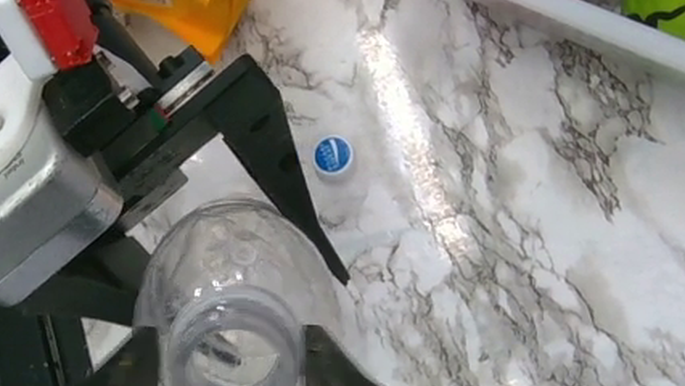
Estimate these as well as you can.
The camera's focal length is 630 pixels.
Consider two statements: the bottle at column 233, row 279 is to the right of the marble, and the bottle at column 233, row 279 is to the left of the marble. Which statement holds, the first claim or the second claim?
the second claim
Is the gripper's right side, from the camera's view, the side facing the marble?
yes
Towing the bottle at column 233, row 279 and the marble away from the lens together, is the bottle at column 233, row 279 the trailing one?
yes
